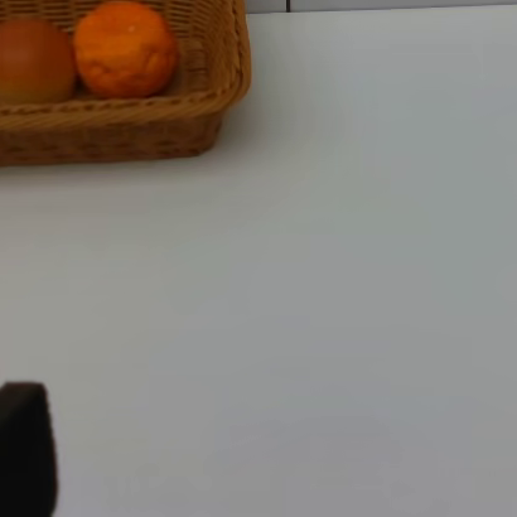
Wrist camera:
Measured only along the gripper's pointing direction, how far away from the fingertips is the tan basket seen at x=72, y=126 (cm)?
35.8
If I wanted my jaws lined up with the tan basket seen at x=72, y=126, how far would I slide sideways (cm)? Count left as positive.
14.9
